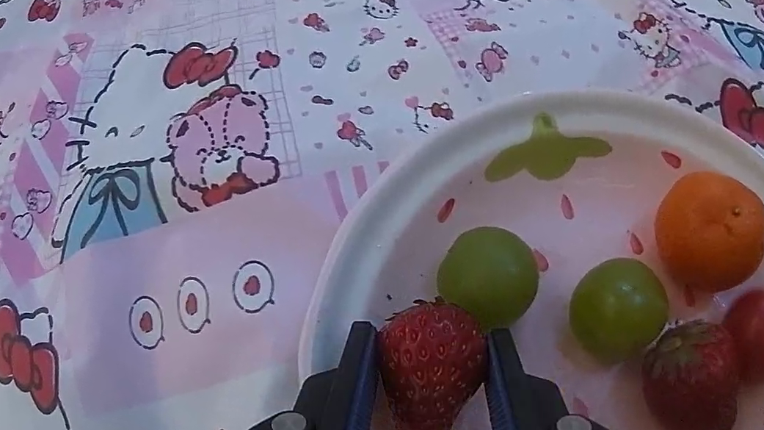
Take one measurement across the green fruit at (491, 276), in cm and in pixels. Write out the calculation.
True size ≈ 3.0 cm
Opposite edges: (451, 246), (530, 305)
Size in pixels = √((530 − 451)² + (305 − 246)²) = 99 px
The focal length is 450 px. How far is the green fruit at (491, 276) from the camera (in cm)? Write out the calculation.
Depth = focal length × true size ÷ size in pixels = 450 × 3.0 ÷ 99 = 13.6 cm
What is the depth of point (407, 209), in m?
0.14
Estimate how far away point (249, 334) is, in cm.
13.3
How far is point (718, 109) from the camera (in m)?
0.16
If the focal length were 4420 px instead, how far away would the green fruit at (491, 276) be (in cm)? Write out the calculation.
Depth = focal length × true size ÷ size in pixels = 4420 × 3.0 ÷ 99 = 133.9 cm
